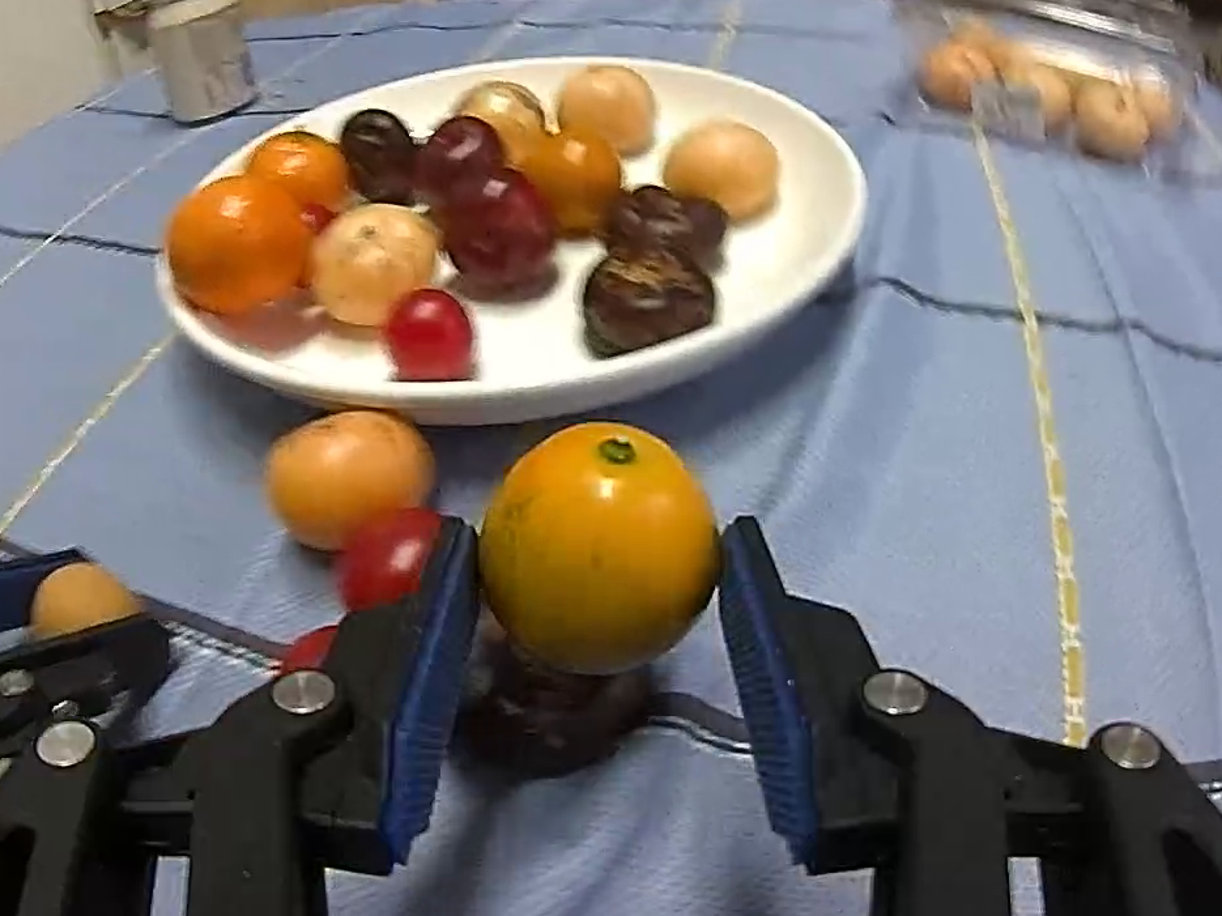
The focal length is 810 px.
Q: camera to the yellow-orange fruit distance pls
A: I'd say 0.11 m.
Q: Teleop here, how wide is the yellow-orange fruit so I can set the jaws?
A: Around 0.04 m, I'd say.
